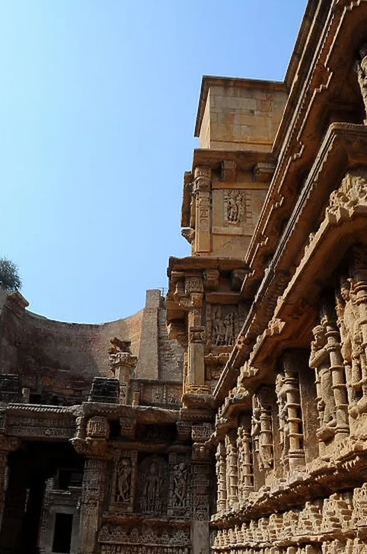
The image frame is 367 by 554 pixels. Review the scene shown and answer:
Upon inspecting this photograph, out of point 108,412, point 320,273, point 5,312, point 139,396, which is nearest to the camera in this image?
point 320,273

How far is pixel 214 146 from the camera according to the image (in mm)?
15587

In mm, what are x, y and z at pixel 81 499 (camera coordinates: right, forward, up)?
(-2063, 11951, -4503)

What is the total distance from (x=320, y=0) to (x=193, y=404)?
7.74 metres

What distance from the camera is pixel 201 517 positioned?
11.8m

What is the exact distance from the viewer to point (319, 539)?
5034 millimetres

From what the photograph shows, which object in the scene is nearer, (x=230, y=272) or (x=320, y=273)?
(x=320, y=273)

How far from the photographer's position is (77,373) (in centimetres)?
3497

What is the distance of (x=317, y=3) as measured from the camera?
882 cm

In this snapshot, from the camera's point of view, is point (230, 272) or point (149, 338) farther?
point (149, 338)

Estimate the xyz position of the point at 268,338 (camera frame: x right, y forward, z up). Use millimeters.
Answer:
(959, 6660, -696)

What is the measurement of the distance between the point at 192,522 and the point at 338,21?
940 cm

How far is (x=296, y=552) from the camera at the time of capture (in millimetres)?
5780

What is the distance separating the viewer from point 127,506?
11881 millimetres

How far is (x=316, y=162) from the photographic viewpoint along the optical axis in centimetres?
503

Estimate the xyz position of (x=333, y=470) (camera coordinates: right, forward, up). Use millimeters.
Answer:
(1156, 4550, -1489)

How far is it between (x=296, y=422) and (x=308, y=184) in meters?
2.59

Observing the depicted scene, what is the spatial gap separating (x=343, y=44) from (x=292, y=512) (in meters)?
5.31

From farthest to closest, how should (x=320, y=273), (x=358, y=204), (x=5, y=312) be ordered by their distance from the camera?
1. (x=5, y=312)
2. (x=320, y=273)
3. (x=358, y=204)

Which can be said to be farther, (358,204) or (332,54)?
(332,54)

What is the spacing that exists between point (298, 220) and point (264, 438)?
3218 millimetres

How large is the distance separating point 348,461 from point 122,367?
24912 millimetres

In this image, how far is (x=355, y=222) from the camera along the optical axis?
447 centimetres
